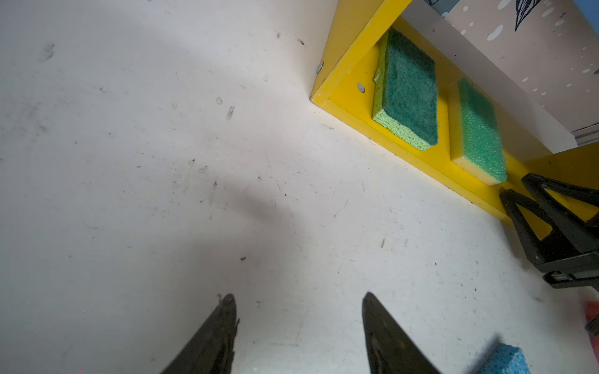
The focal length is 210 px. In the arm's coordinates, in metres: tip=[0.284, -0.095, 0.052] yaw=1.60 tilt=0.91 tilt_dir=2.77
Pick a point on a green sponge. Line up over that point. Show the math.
Green sponge: at (404, 109)
Where the gripper would land: (268, 291)
Offset right in the picture ≈ 0.114 m
Offset up in the picture ≈ 0.140 m
Picture right, in the arm's axes = (cos(yaw), sin(yaw)) = (cos(1.60), sin(1.60)) = (-0.029, 1.000)
Picture up, in the arm's axes = (-sin(yaw), cos(yaw)) = (-1.000, -0.029)
Move = offset right · picture right + offset up · picture up = 0.114 · (-0.029, 1.000) + 0.140 · (-1.000, -0.029) = (-0.143, 0.110) m
Goal = tip + move = (0.284, -0.095) + (-0.143, 0.110) = (0.141, 0.015) m
Distance to move = √((-0.143)² + 0.110²) = 0.180 m
Lined up before moving (within 0.02 m)? 0.180 ≥ 0.02, so no
